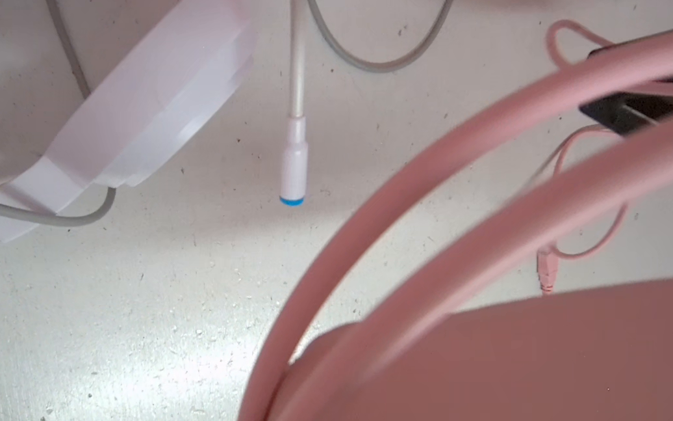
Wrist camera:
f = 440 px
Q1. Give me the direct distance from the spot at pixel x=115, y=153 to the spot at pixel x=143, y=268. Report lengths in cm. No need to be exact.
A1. 11

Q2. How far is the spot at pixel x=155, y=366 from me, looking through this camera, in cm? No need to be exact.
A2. 23

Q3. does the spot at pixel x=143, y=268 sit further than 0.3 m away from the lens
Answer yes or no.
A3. no

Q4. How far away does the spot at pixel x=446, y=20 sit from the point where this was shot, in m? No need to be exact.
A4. 0.32

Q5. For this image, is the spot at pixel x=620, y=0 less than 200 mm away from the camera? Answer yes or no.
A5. no

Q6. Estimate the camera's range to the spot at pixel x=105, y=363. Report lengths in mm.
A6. 215

